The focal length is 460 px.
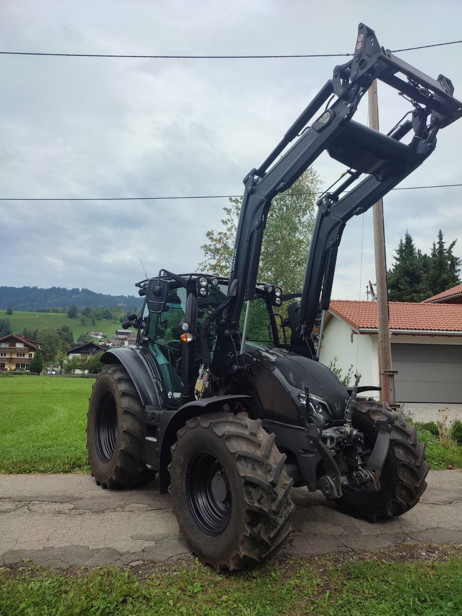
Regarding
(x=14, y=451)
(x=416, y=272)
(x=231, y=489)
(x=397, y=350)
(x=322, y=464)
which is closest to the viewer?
(x=231, y=489)

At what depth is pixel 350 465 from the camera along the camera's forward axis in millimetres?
4238

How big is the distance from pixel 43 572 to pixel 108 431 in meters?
2.89

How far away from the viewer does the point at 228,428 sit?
12.1 ft

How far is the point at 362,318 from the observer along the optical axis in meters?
19.2

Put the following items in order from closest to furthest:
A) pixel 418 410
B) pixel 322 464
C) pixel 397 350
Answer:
1. pixel 322 464
2. pixel 418 410
3. pixel 397 350

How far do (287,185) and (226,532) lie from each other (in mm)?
3049

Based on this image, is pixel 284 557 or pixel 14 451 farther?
pixel 14 451

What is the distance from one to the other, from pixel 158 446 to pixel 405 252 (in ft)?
128

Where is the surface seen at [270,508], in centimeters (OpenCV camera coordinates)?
(29, 146, 332)

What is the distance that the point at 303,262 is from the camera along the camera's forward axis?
23219 millimetres

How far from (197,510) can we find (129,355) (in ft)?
8.25

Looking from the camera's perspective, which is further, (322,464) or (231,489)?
(322,464)

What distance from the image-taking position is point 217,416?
3941 mm

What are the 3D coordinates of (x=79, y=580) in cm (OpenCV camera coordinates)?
(-110, 198, 333)

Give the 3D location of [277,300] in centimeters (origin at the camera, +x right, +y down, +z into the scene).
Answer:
(59, -10, 583)

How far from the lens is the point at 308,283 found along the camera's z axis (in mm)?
5363

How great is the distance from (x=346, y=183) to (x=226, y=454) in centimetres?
332

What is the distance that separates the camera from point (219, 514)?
398 cm

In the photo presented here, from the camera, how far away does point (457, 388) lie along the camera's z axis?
19.5 meters

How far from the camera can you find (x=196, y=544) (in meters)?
3.78

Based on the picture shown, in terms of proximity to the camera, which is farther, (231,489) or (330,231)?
(330,231)

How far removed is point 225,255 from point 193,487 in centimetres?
2201
